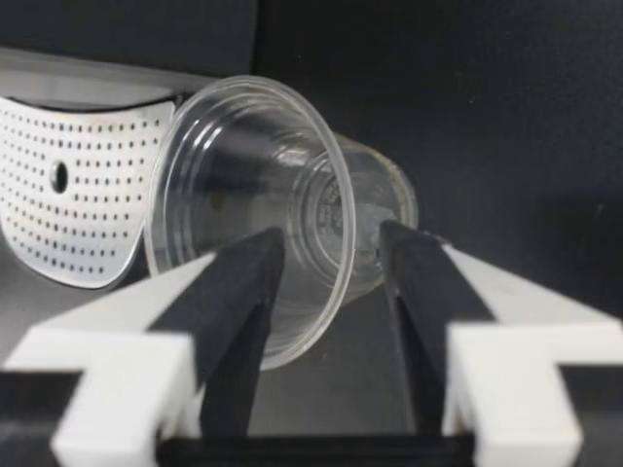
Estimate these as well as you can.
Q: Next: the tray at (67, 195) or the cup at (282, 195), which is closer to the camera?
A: the cup
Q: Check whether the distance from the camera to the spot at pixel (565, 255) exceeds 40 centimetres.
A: no
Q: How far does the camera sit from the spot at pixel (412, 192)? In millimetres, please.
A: approximately 237 millimetres
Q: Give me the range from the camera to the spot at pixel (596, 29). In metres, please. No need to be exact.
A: approximately 0.19 metres
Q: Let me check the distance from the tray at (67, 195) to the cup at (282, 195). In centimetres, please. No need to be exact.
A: approximately 15 centimetres
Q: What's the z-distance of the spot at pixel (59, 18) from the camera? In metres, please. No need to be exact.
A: approximately 0.21 metres
